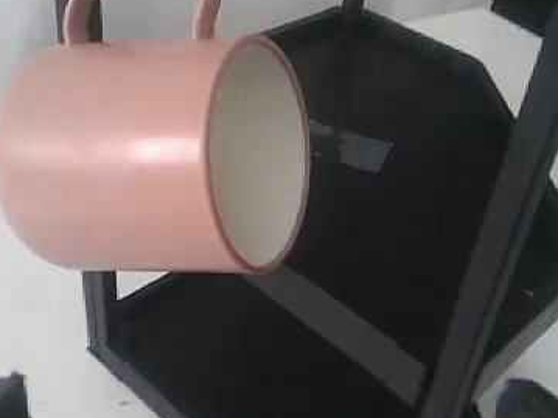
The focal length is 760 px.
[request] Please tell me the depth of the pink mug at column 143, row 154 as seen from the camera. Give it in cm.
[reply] 23.3 cm.
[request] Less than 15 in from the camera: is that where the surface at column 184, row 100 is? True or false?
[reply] True.
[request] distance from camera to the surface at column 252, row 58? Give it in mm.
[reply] 260 mm.
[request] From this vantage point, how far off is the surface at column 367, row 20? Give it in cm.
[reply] 49.8 cm.
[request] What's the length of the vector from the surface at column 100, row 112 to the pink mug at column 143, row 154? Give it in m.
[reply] 0.023 m.
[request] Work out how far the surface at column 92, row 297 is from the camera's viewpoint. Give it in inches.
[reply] 17.4 in.
